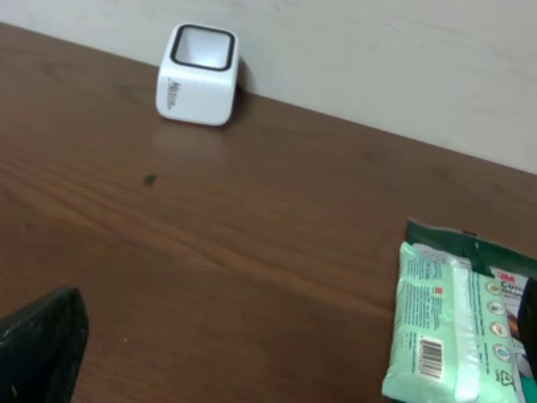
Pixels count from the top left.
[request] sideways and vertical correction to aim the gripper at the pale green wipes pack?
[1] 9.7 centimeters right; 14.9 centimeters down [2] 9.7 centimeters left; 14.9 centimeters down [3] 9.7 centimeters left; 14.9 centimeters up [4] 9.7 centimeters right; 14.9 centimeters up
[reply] 1
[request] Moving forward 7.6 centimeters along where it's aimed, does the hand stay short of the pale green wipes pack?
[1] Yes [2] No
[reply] 1
